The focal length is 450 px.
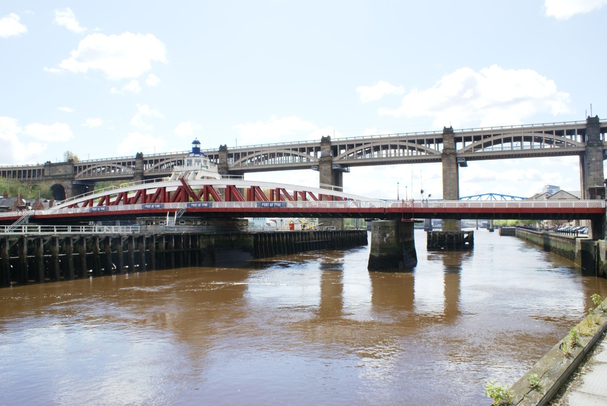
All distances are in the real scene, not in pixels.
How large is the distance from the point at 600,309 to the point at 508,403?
1089 cm

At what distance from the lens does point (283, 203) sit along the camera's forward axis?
5819 centimetres

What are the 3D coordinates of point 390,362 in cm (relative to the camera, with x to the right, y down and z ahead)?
(340, 620, 1770)

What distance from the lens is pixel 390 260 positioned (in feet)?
166

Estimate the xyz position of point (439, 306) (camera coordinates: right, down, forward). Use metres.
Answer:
(8.88, 6.72, 29.56)

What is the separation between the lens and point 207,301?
31.2 m

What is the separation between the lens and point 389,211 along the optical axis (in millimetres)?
52219

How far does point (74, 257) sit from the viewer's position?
42312mm

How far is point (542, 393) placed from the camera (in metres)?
8.89

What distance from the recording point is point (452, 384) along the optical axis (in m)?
15.2

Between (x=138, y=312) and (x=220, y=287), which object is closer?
(x=138, y=312)

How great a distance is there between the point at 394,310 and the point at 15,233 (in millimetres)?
30527

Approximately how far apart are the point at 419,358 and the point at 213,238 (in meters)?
46.0

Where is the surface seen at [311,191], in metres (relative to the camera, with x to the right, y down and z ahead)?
(1.13, -1.59, 62.47)

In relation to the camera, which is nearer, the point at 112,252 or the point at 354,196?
the point at 112,252

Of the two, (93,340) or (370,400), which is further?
(93,340)

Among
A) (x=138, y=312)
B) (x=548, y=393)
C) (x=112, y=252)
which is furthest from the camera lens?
(x=112, y=252)

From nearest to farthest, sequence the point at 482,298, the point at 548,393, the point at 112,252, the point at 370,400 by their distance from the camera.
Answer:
the point at 548,393 → the point at 370,400 → the point at 482,298 → the point at 112,252

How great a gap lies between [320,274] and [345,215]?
11007 millimetres

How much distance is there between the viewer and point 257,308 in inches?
1132

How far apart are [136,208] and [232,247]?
1719cm

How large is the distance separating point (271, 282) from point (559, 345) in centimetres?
3143

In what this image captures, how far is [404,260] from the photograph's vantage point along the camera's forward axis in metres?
52.2
